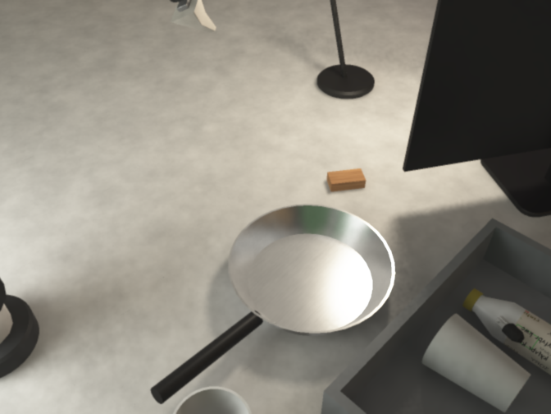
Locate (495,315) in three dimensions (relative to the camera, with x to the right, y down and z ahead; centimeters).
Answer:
(28.8, 14.2, 70.0)

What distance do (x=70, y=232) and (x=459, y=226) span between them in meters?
0.65

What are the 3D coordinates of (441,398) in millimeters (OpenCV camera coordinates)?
(207, 239, 665)

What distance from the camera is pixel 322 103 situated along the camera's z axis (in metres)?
1.15

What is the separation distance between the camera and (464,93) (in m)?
0.78

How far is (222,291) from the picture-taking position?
0.79 m

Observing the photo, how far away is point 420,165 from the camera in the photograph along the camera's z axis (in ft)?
2.82

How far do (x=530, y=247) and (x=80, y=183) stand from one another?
752 millimetres

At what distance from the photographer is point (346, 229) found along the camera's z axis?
84.5 cm

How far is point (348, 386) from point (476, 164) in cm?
55.8

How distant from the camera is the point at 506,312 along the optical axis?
694 millimetres

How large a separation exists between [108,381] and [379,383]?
350mm

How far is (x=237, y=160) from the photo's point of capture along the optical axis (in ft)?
3.31

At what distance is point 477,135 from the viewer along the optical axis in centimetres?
84.2

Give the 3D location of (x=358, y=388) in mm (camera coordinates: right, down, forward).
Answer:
(102, 223, 655)

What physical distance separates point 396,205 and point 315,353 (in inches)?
12.75

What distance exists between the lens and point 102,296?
78.1 centimetres
